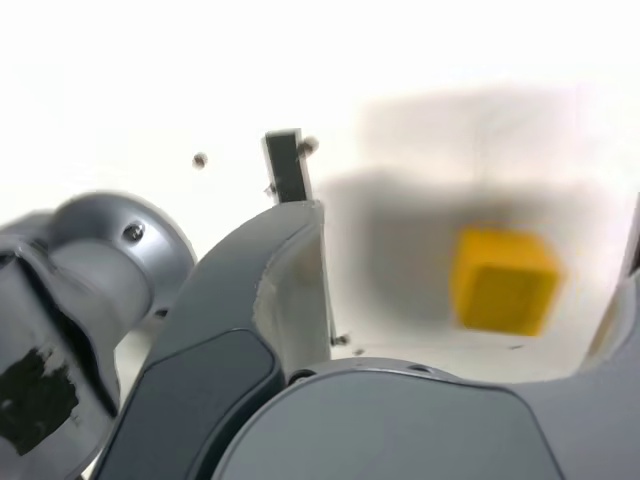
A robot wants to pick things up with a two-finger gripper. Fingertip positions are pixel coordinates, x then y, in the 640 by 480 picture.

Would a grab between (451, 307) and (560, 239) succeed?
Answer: Yes

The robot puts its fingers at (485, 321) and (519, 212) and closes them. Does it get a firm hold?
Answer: Yes

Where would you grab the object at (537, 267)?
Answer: [[416, 277], [581, 266]]

